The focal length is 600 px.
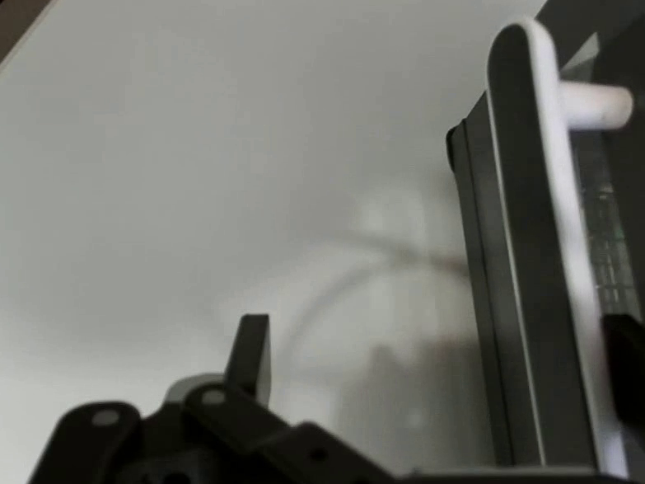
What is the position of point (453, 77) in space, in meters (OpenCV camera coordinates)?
(0.085, -0.107, 0.399)

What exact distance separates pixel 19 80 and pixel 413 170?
210mm

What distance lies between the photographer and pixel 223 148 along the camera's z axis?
29.4 centimetres

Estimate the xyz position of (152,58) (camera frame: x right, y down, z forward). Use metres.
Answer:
(-0.080, -0.086, 0.286)

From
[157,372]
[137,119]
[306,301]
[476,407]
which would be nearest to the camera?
[157,372]

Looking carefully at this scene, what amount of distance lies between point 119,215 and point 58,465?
17.8 cm

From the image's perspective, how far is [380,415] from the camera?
1.004 feet

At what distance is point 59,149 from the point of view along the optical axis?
25.3 cm

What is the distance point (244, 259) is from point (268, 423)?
18.7cm

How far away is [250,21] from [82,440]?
268mm

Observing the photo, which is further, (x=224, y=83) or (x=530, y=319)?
(x=224, y=83)

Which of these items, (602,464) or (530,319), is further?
(530,319)

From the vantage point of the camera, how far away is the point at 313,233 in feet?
1.02

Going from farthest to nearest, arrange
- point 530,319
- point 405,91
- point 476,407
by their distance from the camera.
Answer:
1. point 405,91
2. point 476,407
3. point 530,319

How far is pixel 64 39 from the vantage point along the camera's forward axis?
26.7cm

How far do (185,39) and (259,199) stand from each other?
0.282 ft

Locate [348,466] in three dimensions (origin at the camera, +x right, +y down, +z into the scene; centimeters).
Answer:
(0.4, 3.3, 8.8)

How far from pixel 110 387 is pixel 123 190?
8.4 cm

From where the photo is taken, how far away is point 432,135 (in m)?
0.38

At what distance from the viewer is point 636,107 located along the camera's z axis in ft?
0.66

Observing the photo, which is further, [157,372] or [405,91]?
[405,91]

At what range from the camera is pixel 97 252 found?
250 millimetres

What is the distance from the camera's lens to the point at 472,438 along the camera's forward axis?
13.21 inches
